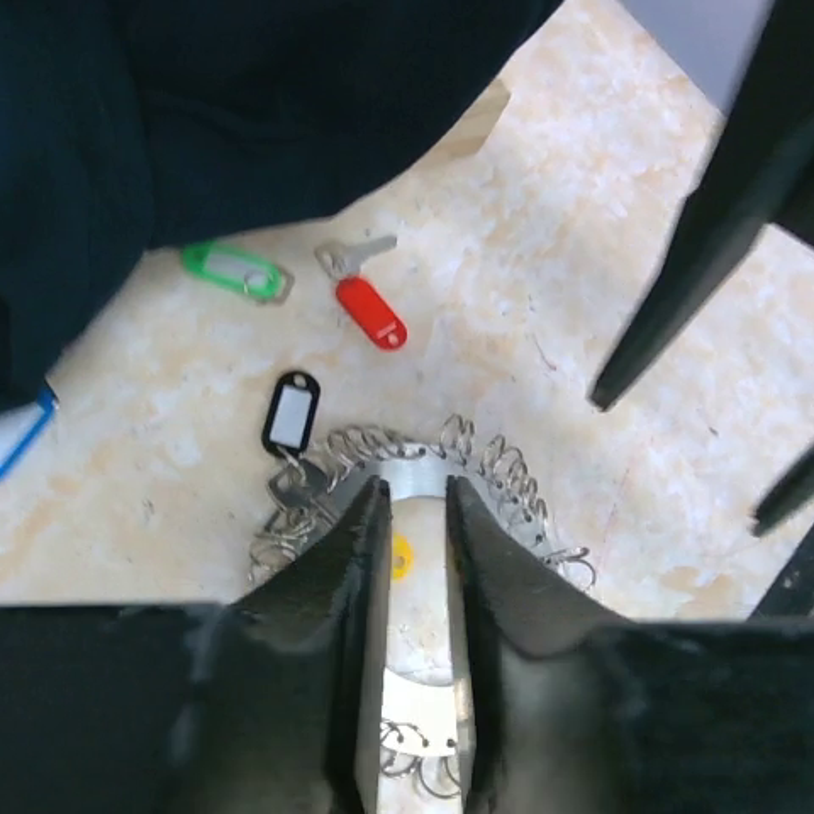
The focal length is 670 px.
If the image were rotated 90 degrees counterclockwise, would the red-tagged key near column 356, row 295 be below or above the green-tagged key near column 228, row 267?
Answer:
above
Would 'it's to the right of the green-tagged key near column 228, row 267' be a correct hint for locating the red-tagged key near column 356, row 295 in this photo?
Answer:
yes
